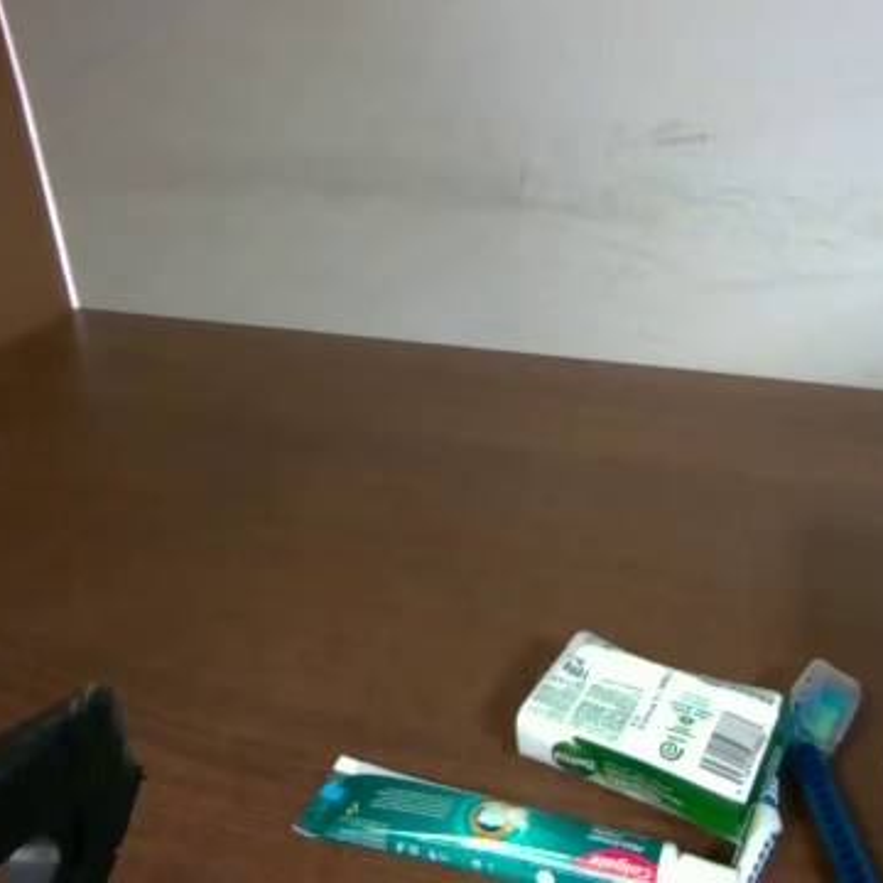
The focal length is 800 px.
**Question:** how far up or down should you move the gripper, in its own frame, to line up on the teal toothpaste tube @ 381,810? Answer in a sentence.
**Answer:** In the wrist view, the vertical jog that puts the tool tip in line with the teal toothpaste tube @ 381,810 is 15.7cm down.

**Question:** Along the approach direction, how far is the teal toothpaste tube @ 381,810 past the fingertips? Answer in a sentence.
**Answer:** The approach-axis offset between the TCP and the teal toothpaste tube @ 381,810 is 11.5cm.

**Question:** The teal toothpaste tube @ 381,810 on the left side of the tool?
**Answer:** Yes.

